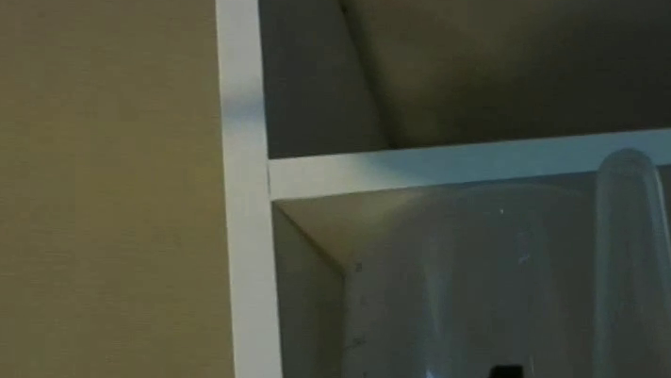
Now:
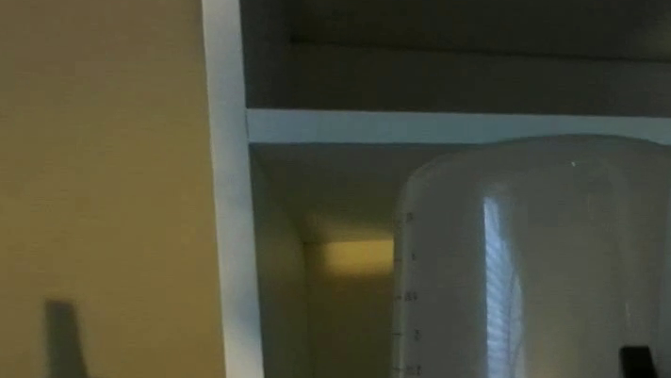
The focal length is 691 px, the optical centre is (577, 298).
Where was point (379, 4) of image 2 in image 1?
[471, 96]
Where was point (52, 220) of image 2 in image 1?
[172, 353]
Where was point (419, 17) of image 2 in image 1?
[515, 106]
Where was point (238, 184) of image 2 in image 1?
[259, 251]
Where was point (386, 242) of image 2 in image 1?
hidden
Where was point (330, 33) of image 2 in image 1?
[428, 137]
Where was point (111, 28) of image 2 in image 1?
hidden
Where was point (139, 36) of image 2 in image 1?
hidden
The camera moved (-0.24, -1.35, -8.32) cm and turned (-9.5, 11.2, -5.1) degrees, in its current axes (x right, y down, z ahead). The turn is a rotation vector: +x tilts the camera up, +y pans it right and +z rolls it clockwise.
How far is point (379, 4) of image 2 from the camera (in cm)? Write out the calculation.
In image 1: (471, 96)
Lens distortion: small
Without the rotation = (471, 96) rotated by (9.5, -11.2, 5.1) degrees = (340, -67)
Parallax in y = -67 - 4 = -71 px
Pixels from centre = -67 - 298 = -365 px
Depth = (focal length * move down - pixels from centre * move ahead) / parallax = (691 * (-1.35) - (-365) * (-8.32)) / (-71) = (-932.85 - 3036.8) / (-71) = -3969.65 / (-71) = 55.9 cm
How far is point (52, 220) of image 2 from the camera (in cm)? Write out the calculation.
In image 1: (172, 353)
Lens distortion: small
Without the rotation = (172, 353) rotated by (9.5, -11.2, 5.1) degrees = (-37, 189)
Parallax in x = -37 - 52 = -89 px
Pixels from centre = -37 - 577 = -614 px
Depth = (focal length * move right - pixels from centre * move ahead) / parallax = (691 * (-0.24) - (-614) * (-8.32)) / (-89) = (-165.84 - 5108.48) / (-89) = -5274.32 / (-89) = 59.3 cm
